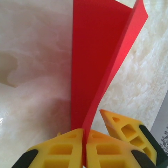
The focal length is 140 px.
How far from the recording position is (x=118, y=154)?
2.41 inches

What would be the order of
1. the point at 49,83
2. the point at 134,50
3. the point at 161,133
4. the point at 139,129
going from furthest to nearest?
the point at 161,133, the point at 134,50, the point at 49,83, the point at 139,129

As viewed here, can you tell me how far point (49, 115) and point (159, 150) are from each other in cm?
11.0

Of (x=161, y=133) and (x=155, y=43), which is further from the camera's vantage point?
(x=161, y=133)

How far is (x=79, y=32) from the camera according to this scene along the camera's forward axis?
0.142m

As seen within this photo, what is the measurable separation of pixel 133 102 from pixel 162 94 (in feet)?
0.809

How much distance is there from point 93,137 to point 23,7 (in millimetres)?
103

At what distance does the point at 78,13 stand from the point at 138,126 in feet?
0.393

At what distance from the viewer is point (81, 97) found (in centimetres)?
16.9

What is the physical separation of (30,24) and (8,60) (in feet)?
0.109

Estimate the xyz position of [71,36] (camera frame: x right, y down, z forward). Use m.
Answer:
(-0.013, -0.048, 0.140)

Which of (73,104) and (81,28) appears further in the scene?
(73,104)

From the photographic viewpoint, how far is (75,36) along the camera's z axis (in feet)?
0.468

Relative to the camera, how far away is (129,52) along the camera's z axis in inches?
9.11

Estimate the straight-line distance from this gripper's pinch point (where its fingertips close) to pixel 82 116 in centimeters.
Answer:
8.4

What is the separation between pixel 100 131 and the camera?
0.250 m

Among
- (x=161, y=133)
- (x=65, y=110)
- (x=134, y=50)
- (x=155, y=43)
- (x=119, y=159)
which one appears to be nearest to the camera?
(x=119, y=159)

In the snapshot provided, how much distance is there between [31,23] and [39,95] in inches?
2.58

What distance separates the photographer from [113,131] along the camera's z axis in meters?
0.120

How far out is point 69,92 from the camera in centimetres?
16.4

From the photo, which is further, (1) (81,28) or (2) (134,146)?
(1) (81,28)

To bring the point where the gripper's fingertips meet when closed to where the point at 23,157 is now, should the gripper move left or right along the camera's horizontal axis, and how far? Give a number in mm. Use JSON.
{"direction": "left", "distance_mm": 26}

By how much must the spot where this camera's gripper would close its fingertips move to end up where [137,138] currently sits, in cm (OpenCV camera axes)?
(4.4, 1.0, 2.1)

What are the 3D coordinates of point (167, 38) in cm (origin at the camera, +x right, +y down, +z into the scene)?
(20.9, -11.4, 34.2)

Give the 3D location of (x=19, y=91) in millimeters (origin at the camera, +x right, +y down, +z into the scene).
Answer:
(-57, 7, 120)

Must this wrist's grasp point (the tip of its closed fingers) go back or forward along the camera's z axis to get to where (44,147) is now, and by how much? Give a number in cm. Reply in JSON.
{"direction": "back", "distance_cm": 2.7}

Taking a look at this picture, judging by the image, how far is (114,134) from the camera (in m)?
0.123
